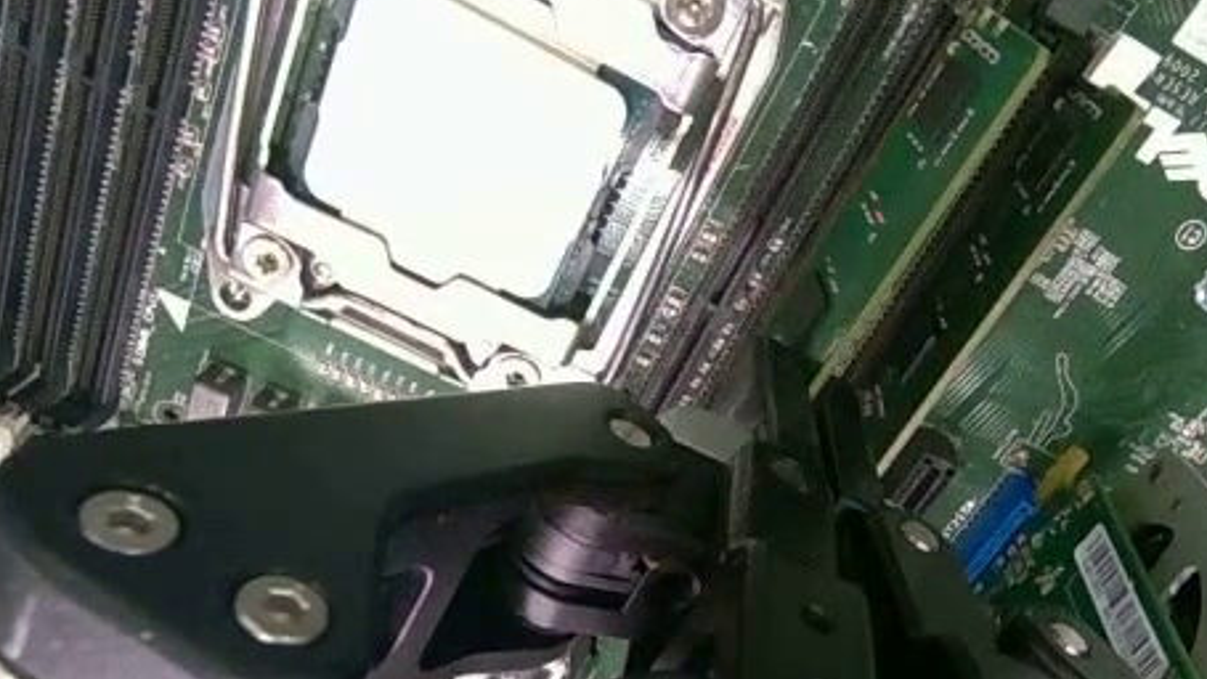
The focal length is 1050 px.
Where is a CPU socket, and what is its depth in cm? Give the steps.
Pixel: (497, 83)
Edge pixels: (242, 55), (726, 166)
Apparent span = sqrt((726 - 242)^2 + (166 - 55)^2) = 497 px
Real span ≈ 7.7 cm
Depth = focal length * real span / apparent span = 1050 * 7.7 / 497 = 16.3 cm
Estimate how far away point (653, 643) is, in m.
0.11
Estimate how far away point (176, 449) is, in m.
0.08
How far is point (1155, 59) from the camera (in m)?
0.14
